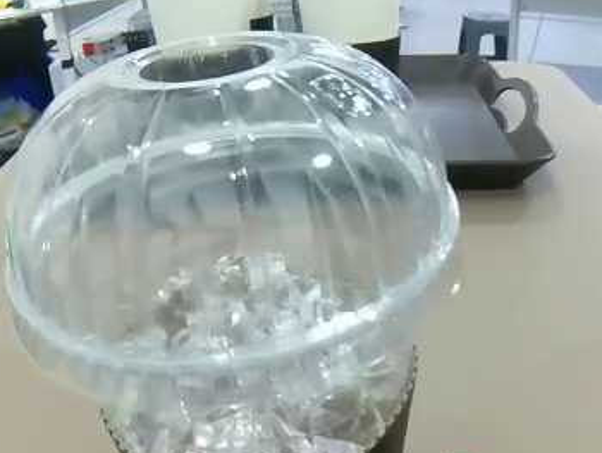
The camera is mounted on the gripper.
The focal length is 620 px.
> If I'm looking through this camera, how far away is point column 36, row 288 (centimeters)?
10.0 cm
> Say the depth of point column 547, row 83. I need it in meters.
0.650 m
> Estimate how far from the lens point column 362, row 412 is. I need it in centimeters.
11.5 cm
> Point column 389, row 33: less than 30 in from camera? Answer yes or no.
Yes
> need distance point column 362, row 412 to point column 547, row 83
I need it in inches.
24.7 in
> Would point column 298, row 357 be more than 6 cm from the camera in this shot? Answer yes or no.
Yes
